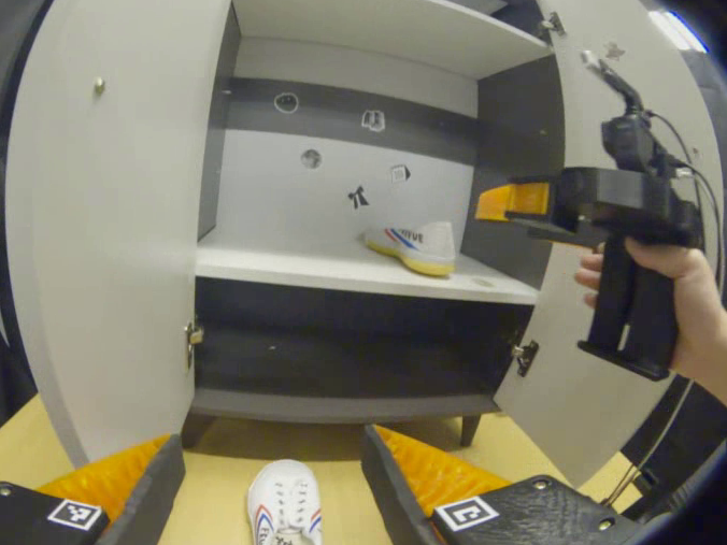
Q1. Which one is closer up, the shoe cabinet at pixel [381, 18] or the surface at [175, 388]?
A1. Closer: the surface at [175, 388]

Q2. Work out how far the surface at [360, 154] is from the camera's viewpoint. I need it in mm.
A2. The surface at [360, 154] sits about 611 millimetres away.

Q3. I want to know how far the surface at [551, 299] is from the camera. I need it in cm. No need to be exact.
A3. Depth: 46 centimetres.

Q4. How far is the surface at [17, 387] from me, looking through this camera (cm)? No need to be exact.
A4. About 55 centimetres from the camera.

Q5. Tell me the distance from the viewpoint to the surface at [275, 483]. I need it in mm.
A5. The surface at [275, 483] sits about 392 millimetres away.

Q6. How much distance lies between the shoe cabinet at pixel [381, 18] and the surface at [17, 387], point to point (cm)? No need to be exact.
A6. About 136 centimetres, straight-line.

